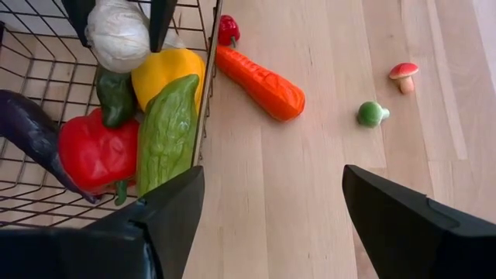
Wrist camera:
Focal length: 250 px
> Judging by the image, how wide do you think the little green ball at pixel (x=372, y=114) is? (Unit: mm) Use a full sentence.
Side to side, the width of the little green ball at pixel (x=372, y=114) is about 26 mm.
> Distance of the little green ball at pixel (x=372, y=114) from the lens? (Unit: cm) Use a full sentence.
The depth of the little green ball at pixel (x=372, y=114) is 27.4 cm.
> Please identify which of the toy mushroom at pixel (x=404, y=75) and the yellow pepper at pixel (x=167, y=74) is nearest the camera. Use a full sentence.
Measured from the camera, the closer of the toy mushroom at pixel (x=404, y=75) and the yellow pepper at pixel (x=167, y=74) is the yellow pepper.
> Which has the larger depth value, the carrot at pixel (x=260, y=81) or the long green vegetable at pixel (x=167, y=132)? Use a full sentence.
Between the carrot at pixel (x=260, y=81) and the long green vegetable at pixel (x=167, y=132), the greater distance from the camera belongs to the carrot.
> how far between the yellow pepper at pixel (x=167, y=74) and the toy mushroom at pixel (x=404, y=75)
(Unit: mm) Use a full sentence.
The vector from the yellow pepper at pixel (x=167, y=74) to the toy mushroom at pixel (x=404, y=75) has a length of 262 mm.
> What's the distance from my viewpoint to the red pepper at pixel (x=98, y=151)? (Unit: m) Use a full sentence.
Relative to the camera, the red pepper at pixel (x=98, y=151) sits at a depth of 0.221 m.
